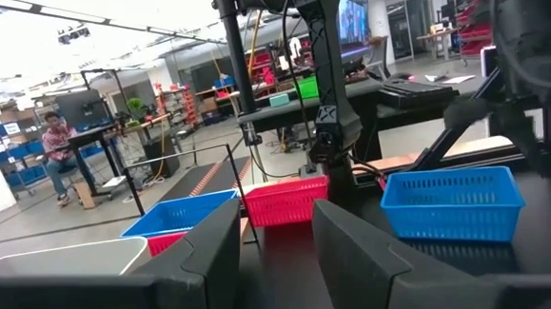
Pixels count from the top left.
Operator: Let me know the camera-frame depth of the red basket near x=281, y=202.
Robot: 542 mm
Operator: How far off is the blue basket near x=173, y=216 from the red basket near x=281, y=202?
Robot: 195 mm
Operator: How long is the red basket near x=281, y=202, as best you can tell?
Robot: 139 mm
